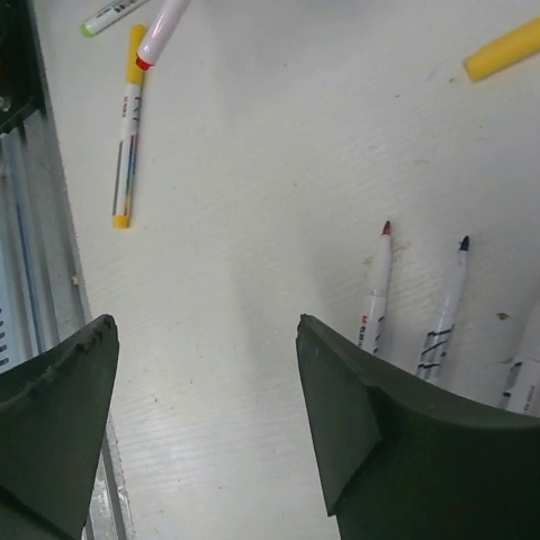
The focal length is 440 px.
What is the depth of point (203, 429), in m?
0.253
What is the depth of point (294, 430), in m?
0.225
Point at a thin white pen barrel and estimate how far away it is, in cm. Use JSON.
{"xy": [132, 101], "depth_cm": 30.1}
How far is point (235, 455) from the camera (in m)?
0.241
